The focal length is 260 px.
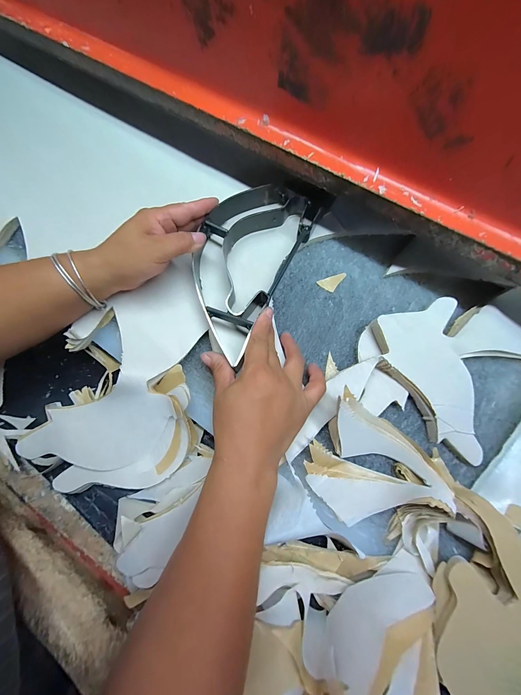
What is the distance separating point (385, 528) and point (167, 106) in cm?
53.6

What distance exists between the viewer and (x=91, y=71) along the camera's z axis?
35.5 cm

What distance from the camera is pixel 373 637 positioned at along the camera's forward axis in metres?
0.19

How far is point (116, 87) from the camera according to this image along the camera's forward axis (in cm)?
35.3

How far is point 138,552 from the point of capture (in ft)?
0.79

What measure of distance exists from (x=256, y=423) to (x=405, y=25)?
0.30m

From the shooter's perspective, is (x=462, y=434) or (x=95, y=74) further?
(x=95, y=74)

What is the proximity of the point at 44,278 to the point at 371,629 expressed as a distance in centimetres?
41.3

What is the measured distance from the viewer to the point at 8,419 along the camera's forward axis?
30.0 centimetres

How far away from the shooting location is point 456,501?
0.739ft

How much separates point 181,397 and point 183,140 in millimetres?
357

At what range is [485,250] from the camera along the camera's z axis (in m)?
0.24

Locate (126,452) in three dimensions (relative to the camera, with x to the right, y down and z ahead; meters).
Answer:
(-0.147, 0.115, 0.286)

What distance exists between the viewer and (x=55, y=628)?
0.22 meters

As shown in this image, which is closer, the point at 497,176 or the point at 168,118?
the point at 497,176

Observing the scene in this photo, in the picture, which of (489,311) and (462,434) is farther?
(489,311)

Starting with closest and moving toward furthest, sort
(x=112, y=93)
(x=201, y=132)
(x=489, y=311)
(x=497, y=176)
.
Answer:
1. (x=497, y=176)
2. (x=489, y=311)
3. (x=201, y=132)
4. (x=112, y=93)

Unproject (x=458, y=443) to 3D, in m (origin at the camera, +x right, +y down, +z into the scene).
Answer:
(0.196, 0.095, 0.258)

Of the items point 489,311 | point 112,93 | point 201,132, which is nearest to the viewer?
point 489,311

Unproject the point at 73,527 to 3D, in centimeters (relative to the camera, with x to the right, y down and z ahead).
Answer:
(-19.6, 18.9, 27.4)

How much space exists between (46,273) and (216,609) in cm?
32.4

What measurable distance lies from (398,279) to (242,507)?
0.31 m

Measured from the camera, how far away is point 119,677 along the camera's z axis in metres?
0.17
